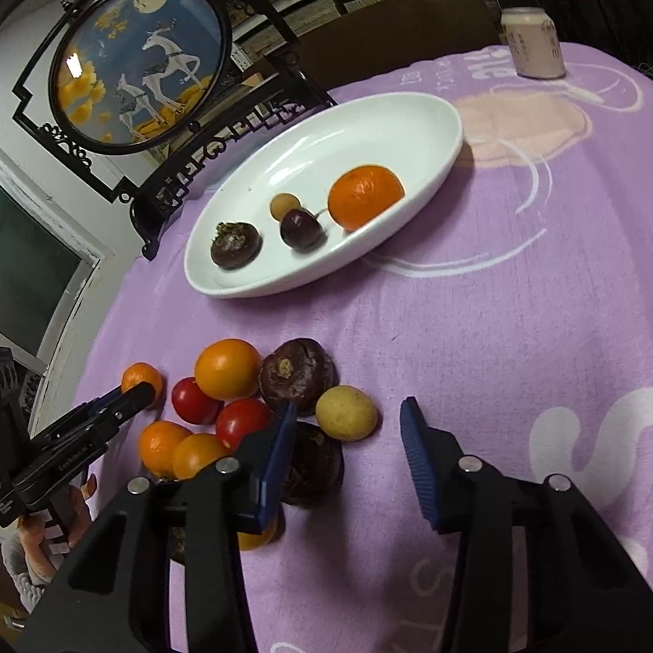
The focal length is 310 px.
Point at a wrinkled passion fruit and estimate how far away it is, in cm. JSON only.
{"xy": [299, 370], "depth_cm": 14.5}
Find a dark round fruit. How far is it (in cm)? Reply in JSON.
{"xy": [302, 232], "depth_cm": 18.9}
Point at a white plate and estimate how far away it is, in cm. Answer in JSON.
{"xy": [410, 134], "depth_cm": 22.7}
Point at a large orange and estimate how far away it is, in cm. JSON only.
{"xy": [366, 191], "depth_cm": 16.0}
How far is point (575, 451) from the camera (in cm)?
8.7
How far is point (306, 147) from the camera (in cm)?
30.1
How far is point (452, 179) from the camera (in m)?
0.187
